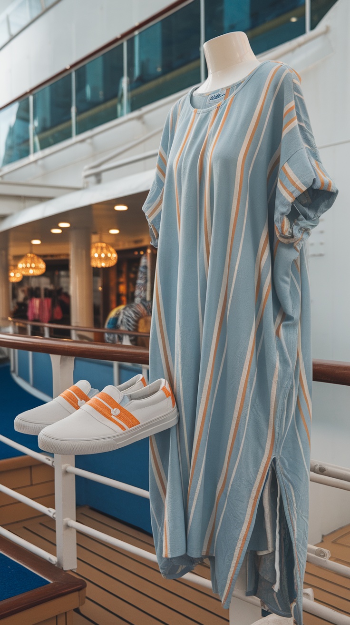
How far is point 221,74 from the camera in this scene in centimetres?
98

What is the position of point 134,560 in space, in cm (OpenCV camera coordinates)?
(-17, 102, 219)

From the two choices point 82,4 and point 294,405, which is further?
point 82,4

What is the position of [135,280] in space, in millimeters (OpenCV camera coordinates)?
(-903, -719, 12039)

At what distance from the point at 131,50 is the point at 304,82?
2899 millimetres

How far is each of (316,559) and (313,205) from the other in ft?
2.31

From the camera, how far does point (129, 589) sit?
6.35 ft

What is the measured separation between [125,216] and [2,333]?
4986 millimetres

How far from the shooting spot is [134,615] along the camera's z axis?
5.74 feet

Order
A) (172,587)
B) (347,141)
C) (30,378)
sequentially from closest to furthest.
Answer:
(172,587) < (347,141) < (30,378)

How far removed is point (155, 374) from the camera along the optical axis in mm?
1004

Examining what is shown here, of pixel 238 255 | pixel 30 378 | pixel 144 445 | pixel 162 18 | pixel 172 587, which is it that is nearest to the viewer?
pixel 238 255

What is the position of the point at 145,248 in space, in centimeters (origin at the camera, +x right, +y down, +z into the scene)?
(-59, -128, 1067)

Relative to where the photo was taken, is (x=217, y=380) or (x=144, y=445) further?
(x=144, y=445)

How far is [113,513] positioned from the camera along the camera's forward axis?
106 inches

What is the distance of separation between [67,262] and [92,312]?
20.4ft

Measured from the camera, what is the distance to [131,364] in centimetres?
277

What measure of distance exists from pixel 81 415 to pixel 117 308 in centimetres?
482

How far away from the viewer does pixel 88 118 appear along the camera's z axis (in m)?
6.81

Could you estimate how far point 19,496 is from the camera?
1.78m

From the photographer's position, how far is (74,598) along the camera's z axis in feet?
4.92

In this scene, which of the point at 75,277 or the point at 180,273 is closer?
the point at 180,273

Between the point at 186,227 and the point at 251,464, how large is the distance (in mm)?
417
